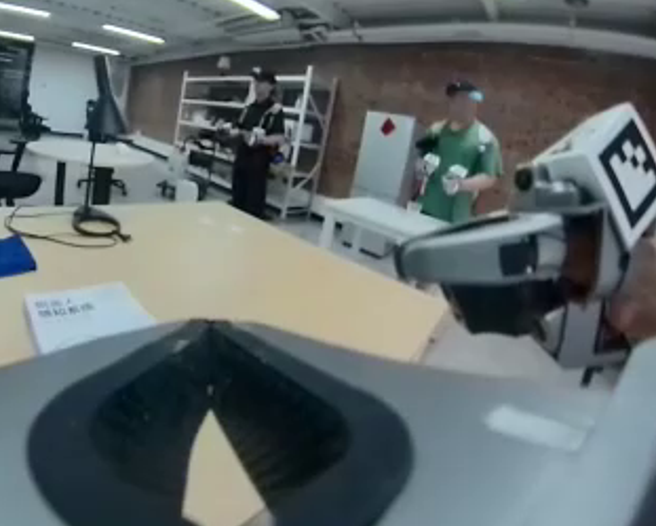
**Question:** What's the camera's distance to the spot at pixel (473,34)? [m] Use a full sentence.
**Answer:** The image puts the spot at pixel (473,34) at a depth of 2.85 meters.

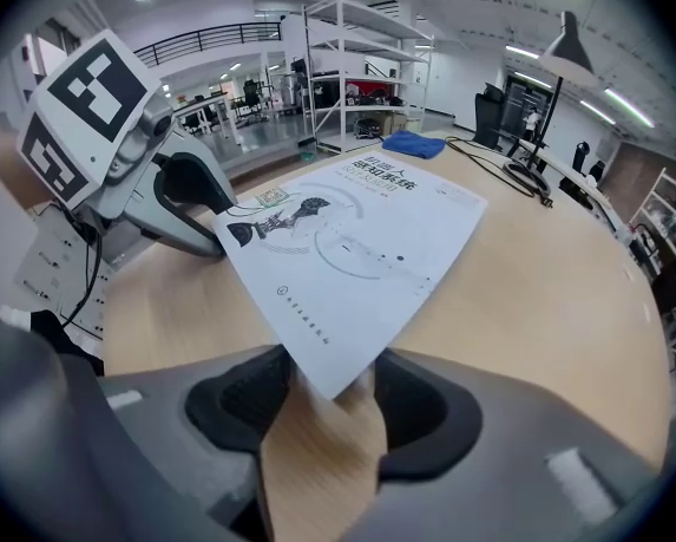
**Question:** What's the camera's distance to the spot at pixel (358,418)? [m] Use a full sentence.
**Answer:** The image puts the spot at pixel (358,418) at a depth of 0.09 meters.

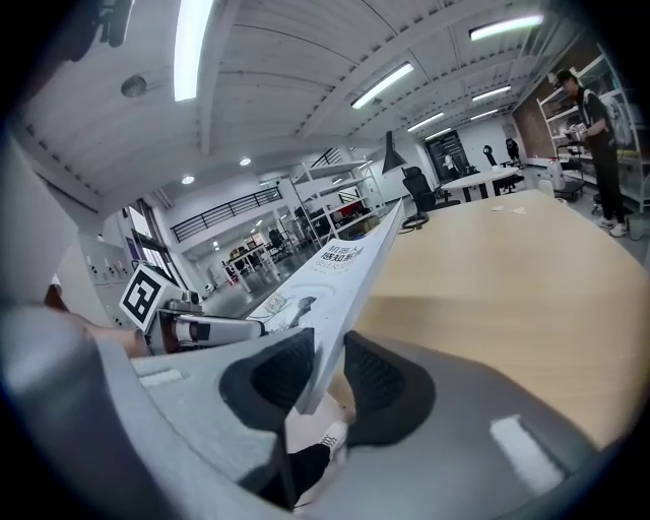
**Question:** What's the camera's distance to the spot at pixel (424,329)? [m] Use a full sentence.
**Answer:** The image puts the spot at pixel (424,329) at a depth of 0.24 meters.

